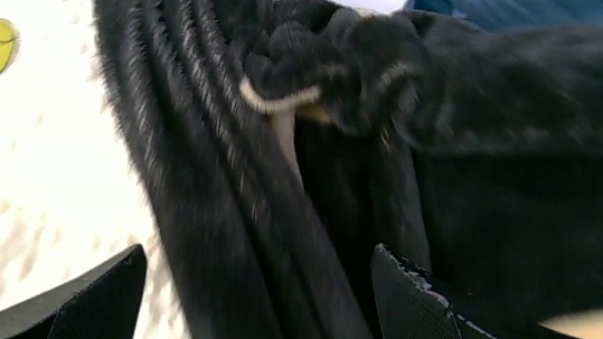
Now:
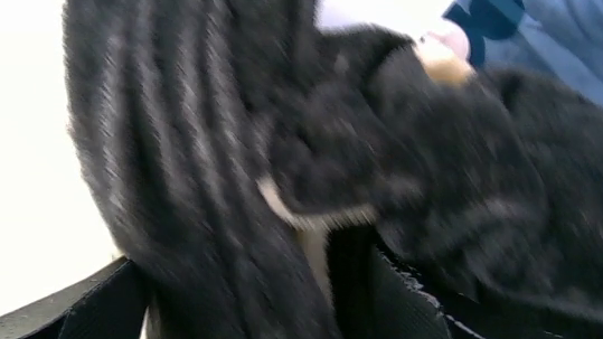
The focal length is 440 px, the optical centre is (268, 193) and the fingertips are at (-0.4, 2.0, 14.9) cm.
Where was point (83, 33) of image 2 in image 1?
[109, 7]
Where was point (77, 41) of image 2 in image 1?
[105, 13]
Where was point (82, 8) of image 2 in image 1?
out of view
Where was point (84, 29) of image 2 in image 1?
[110, 5]
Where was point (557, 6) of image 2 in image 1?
out of view
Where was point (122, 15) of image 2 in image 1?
out of view
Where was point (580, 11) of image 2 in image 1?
[488, 0]
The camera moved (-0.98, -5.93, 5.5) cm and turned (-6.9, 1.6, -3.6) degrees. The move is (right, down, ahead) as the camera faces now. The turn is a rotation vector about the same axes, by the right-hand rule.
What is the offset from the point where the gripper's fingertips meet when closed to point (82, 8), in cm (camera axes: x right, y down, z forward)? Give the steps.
In image 1: out of view, so can't triangulate
Depth ≈ 13.1 cm
Right of the camera = (x - centre x) · depth / focal length = (82 - 268) · 13.1 / 440 = -5.5 cm
Down from the camera = (y - centre y) · depth / focal length = (8 - 193) · 13.1 / 440 = -5.5 cm
Offset = (right, down, depth) - fingertips = (-5.5, -5.5, 13.1) - (-0.4, 2.0, 14.9) = (-5.1, -7.5, -1.8) cm
Between the fingers? no
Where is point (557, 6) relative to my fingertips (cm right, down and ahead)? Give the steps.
In image 1: out of view, so can't triangulate
Depth ≈ 21.9 cm
Right of the camera ≈ 14.6 cm
Down from the camera ≈ -9.5 cm
Offset = (right, down, depth) - fingertips = (14.6, -9.5, 21.9) - (-0.4, 2.0, 14.9) = (15.0, -11.5, 7.0) cm
Between the fingers? no
